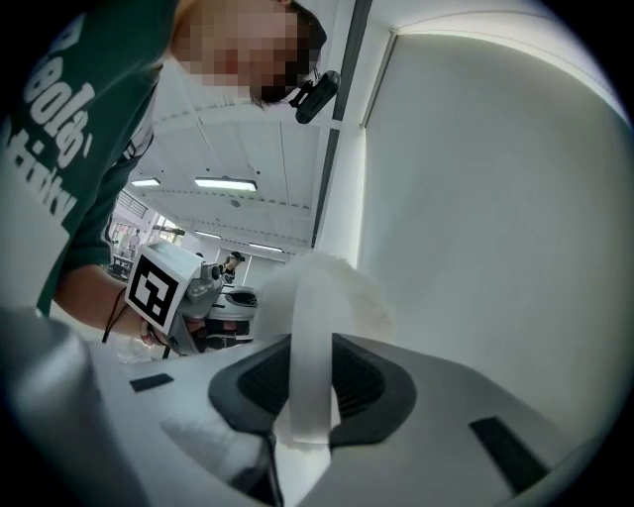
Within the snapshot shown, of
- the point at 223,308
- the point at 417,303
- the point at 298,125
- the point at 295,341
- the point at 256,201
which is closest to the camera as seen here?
the point at 295,341

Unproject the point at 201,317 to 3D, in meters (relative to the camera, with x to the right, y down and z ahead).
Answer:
(-0.105, 0.055, 0.113)

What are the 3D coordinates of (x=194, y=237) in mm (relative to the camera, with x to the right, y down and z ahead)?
(-5199, -904, 5384)

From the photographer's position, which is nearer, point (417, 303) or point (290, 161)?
point (417, 303)

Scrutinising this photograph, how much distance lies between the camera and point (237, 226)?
172.21 inches

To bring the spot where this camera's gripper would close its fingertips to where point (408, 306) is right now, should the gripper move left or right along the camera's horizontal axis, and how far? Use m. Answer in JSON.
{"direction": "right", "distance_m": 0.186}

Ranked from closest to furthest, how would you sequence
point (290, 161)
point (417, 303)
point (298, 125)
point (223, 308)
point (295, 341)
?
point (295, 341) < point (223, 308) < point (417, 303) < point (298, 125) < point (290, 161)

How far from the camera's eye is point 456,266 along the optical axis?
0.166 metres

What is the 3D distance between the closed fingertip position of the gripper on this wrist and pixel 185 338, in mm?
128

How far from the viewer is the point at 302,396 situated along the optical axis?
0.251 feet

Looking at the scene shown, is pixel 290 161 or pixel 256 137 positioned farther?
pixel 290 161

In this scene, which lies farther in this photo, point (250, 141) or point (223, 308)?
point (250, 141)

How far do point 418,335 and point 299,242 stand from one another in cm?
468.6

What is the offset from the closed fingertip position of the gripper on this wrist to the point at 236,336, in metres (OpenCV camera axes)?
(-0.081, 0.034, 0.038)

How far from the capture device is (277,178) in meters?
2.280

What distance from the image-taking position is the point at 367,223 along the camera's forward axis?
63.1 cm

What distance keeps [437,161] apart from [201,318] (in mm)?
437

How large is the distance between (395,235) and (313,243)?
3.947 m

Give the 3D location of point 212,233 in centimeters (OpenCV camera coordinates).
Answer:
(-364.5, -88.2, 464.8)

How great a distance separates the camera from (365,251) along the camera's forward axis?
1.913ft

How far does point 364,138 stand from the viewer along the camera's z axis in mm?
990

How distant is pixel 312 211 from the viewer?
2.733 m

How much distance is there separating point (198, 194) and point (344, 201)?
3.761m

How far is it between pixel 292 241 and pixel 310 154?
3217 millimetres

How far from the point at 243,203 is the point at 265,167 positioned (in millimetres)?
1179

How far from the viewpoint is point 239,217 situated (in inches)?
148.94

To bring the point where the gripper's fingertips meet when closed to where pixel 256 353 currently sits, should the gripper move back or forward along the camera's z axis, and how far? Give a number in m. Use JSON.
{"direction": "back", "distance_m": 0.035}
